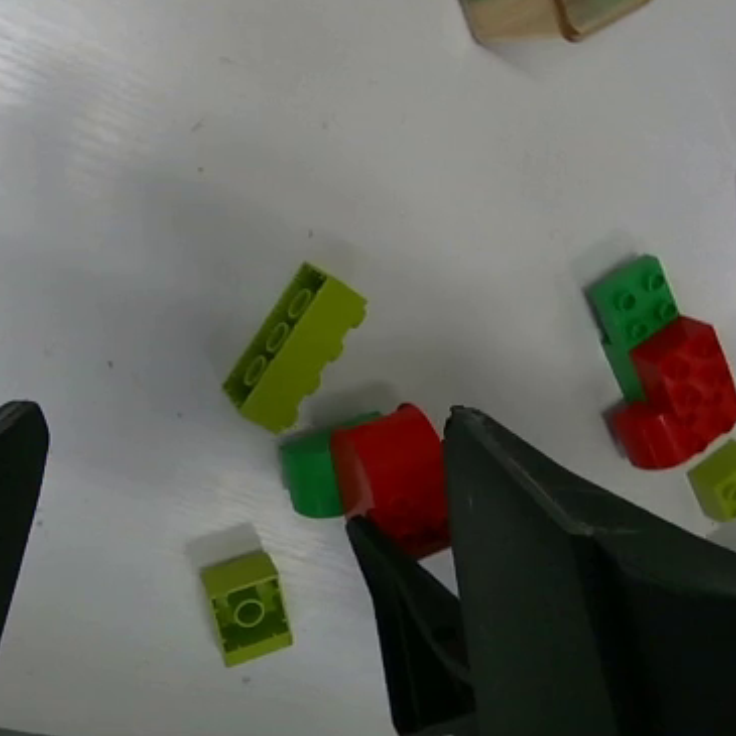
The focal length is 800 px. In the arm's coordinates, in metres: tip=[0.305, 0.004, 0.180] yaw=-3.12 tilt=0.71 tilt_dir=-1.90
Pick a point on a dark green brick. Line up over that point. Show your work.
Dark green brick: at (311, 470)
Spot straight below the gripper: (125, 284)
Gap right in the image ≈ 0.070 m
Gap up in the image ≈ -0.077 m
Image right, in the arm's axes = (cos(yaw), sin(yaw)) = (cos(-3.12), sin(-3.12)) = (-1.000, -0.022)
Image up, in the arm's axes = (-sin(yaw), cos(yaw)) = (0.022, -1.000)
Move = gap right · image right + gap up · image up = 0.070 · (-1.000, -0.022) + (-0.077) · (0.022, -1.000) = (-0.072, 0.075) m
New position = tip + move = (0.305, 0.004) + (-0.072, 0.075) = (0.233, 0.079) m
Distance to move = √((-0.072)² + 0.075²) = 0.104 m
Lined up already (within 0.02 m)? 0.104 ≥ 0.02, so no
